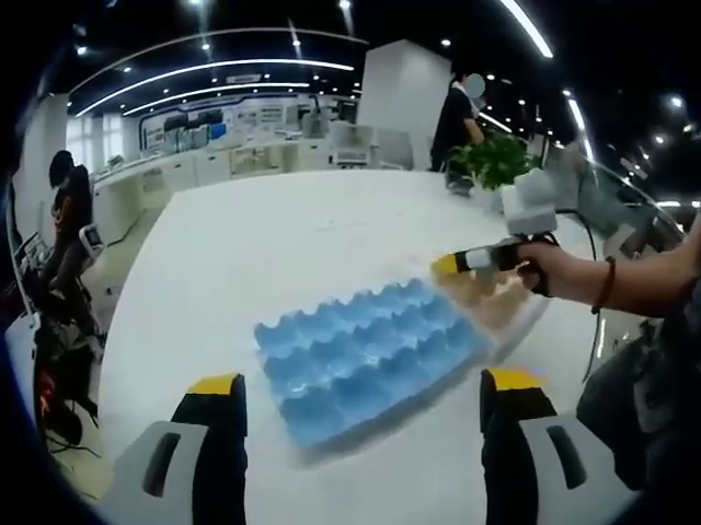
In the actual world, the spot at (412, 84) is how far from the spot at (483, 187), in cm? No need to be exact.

Around 287cm

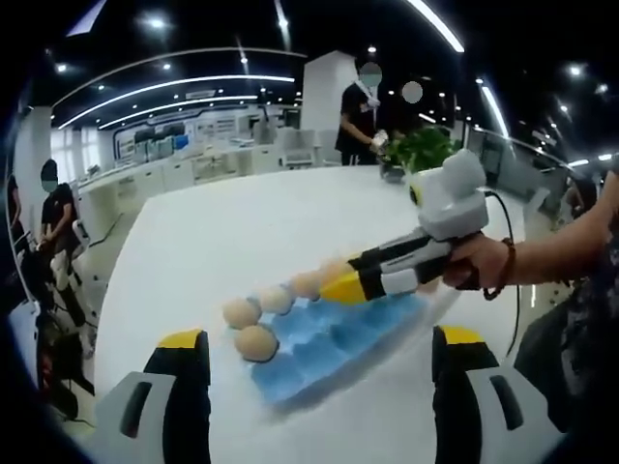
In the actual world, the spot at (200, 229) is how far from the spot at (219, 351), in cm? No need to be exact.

Around 37cm

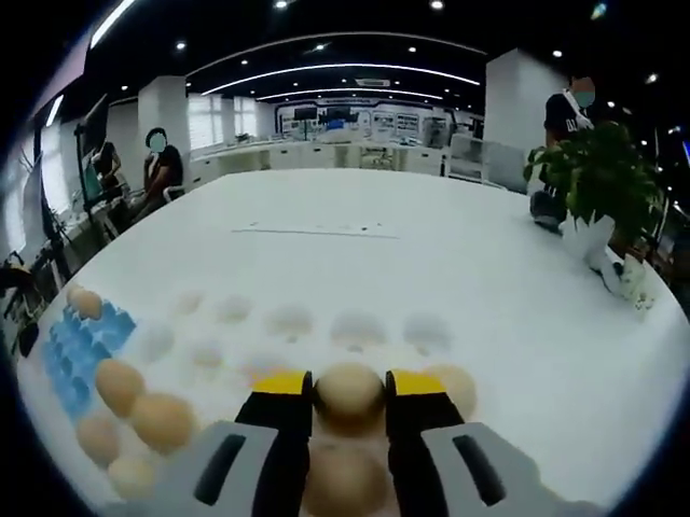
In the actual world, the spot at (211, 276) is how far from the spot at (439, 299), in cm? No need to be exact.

Around 28cm

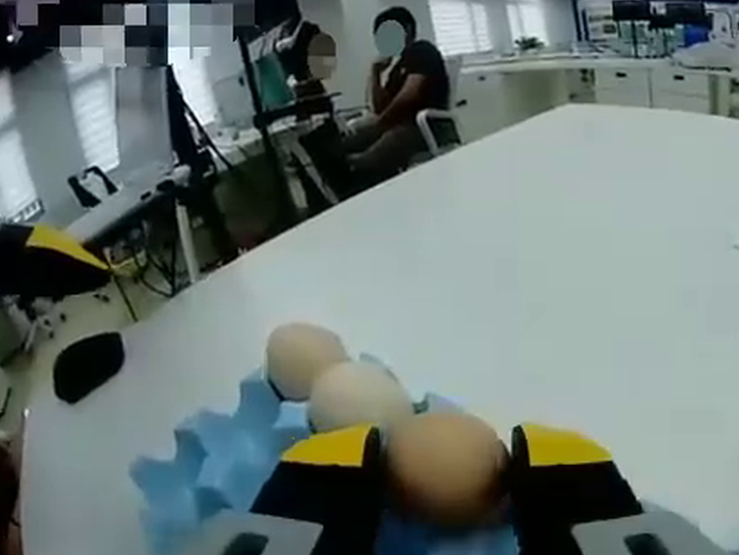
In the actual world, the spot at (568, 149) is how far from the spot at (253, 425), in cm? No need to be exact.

Around 54cm

